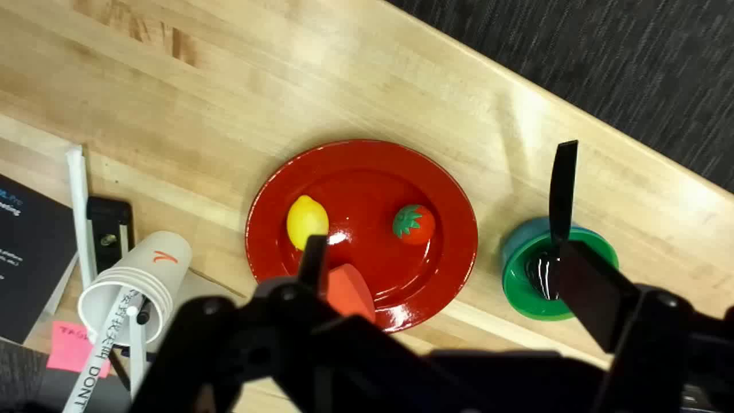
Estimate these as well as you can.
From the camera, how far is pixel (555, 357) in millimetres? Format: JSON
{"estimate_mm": 95}

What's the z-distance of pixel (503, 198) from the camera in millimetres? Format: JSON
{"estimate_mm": 465}

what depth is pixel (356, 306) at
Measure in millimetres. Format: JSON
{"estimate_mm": 471}

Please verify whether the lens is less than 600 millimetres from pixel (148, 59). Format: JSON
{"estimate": true}

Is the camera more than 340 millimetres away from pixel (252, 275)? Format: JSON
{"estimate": true}

